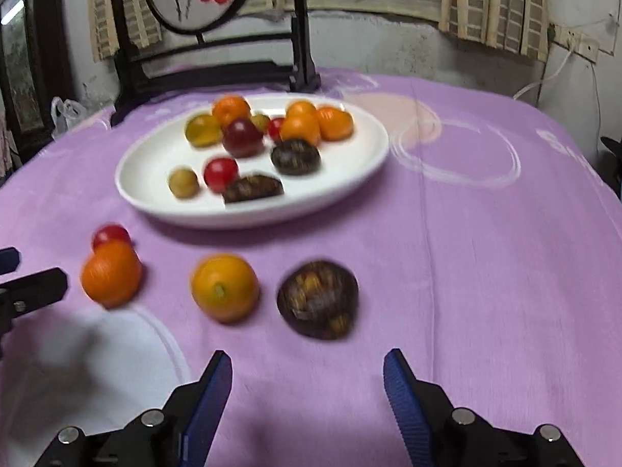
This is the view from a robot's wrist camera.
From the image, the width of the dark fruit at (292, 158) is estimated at 42 millimetres.
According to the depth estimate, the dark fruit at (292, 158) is 248 millimetres from the camera.
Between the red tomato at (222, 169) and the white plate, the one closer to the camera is the red tomato.
